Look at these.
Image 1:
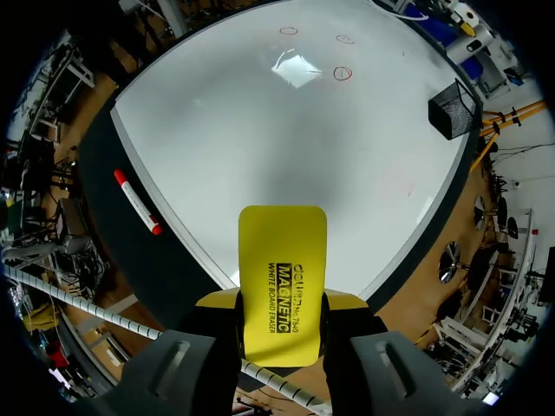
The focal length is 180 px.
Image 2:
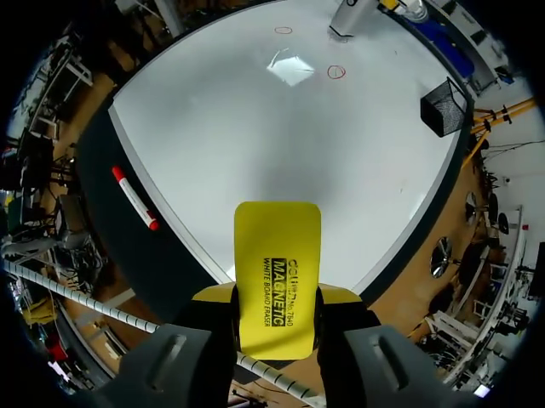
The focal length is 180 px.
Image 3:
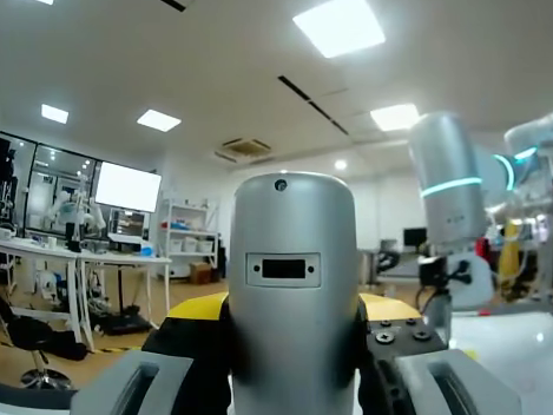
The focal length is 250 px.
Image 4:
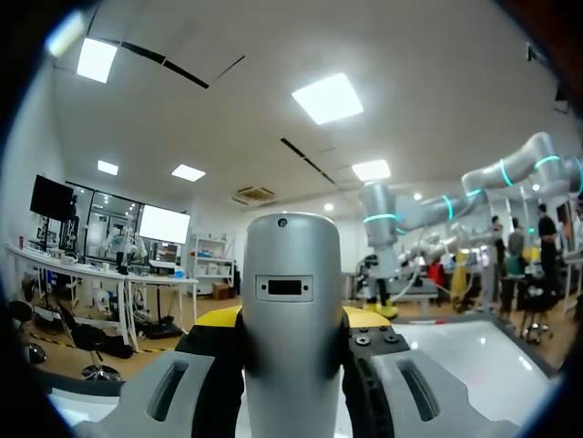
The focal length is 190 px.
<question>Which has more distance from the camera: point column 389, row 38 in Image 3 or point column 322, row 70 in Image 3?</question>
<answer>point column 322, row 70 in Image 3</answer>
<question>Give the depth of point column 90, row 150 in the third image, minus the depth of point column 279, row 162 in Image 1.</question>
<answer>164.2 inches</answer>
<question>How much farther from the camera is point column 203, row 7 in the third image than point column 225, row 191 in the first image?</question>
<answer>49.0 inches</answer>
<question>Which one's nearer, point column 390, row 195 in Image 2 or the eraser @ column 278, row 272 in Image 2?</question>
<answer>the eraser @ column 278, row 272 in Image 2</answer>
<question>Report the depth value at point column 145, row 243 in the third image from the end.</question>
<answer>8.4 inches</answer>
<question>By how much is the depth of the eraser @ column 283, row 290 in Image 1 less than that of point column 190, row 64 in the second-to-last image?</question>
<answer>83.3 inches</answer>
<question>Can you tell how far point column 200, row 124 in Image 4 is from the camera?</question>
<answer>82.0 inches</answer>
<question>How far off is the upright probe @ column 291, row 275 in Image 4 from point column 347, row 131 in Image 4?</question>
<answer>104.5 inches</answer>
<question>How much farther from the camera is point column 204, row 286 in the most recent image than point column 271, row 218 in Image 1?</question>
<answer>160.3 inches</answer>
